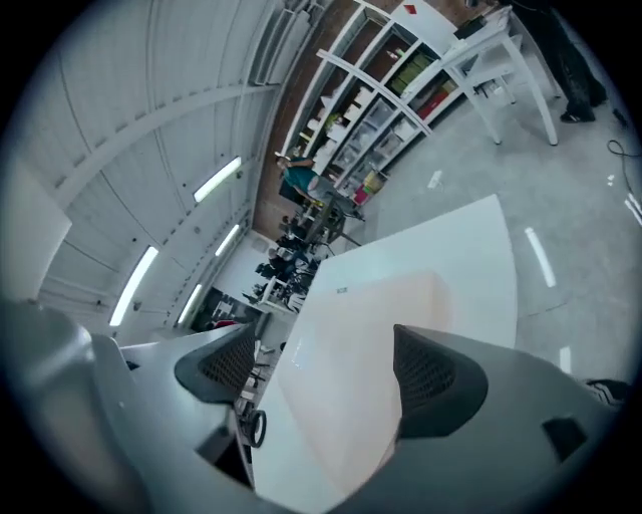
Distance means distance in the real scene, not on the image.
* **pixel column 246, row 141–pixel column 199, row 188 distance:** 1.79m
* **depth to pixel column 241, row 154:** 2.97m
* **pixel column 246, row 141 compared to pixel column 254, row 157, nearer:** pixel column 246, row 141
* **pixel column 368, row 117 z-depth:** 1.86m
